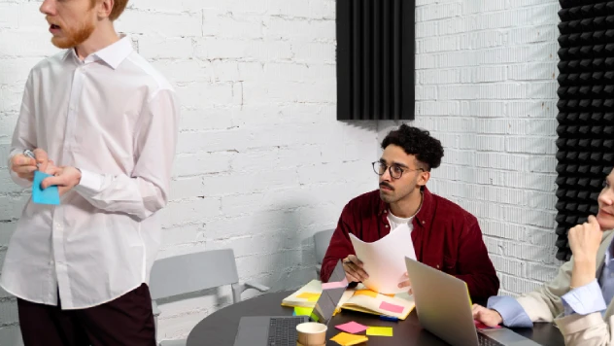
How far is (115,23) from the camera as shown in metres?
2.84

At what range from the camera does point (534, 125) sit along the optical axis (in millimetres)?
3110

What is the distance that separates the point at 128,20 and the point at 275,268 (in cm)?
139

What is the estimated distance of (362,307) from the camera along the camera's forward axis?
2.02m

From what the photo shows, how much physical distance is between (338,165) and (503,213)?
2.90 feet

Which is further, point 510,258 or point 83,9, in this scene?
point 510,258

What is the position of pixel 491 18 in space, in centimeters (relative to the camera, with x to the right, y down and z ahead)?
(84, -71, 322)

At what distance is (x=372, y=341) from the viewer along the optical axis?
1.80m

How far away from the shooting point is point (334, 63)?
3624 millimetres

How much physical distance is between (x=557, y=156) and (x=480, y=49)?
2.13ft

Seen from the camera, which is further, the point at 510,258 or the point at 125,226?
the point at 510,258

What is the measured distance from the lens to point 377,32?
3.60 metres

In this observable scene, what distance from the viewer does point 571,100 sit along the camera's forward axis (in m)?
2.89

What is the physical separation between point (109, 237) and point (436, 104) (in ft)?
6.71

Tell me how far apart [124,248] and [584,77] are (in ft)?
6.35

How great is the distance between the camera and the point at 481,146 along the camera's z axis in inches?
131

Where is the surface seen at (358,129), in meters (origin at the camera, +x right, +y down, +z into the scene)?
(0.28, -0.23, 3.73)

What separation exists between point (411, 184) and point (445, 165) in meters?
1.06

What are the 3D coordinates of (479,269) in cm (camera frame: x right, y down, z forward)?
(59, 33, 240)

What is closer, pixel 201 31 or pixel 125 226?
pixel 125 226

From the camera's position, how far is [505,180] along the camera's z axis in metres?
3.24
